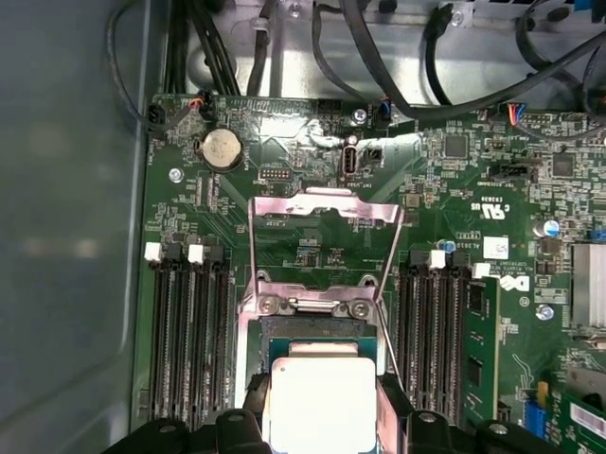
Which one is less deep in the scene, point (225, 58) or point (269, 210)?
point (269, 210)
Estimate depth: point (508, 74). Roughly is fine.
21 cm
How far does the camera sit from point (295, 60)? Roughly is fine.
21 cm
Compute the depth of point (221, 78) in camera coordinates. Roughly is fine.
21 cm
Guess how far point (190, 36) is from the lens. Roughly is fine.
22 cm
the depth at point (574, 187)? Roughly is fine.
20 cm
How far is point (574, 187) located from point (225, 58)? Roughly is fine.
20 cm
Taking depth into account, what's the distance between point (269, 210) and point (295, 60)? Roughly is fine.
11 cm
